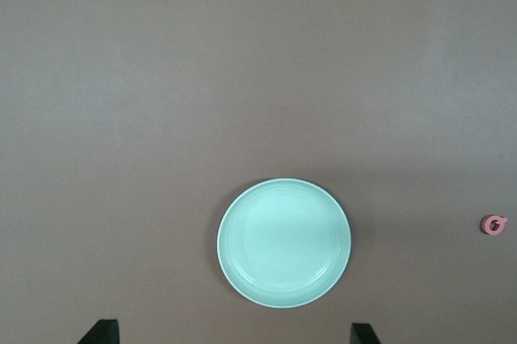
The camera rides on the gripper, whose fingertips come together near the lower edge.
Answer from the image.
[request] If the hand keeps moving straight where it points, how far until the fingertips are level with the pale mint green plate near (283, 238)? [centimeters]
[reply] 43.6 cm
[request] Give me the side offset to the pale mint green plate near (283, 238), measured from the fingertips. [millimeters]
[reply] right by 44 mm
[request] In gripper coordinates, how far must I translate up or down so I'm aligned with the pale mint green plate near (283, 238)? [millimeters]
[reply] down by 43 mm
